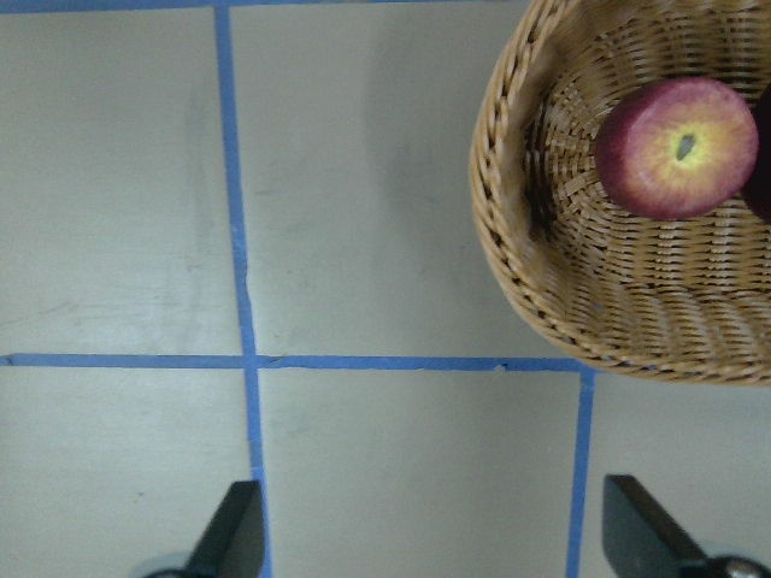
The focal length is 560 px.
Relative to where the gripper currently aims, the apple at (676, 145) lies 12.9 cm to the right and 11.5 cm up.
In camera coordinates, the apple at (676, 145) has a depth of 27.4 cm.
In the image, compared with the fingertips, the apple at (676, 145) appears higher.
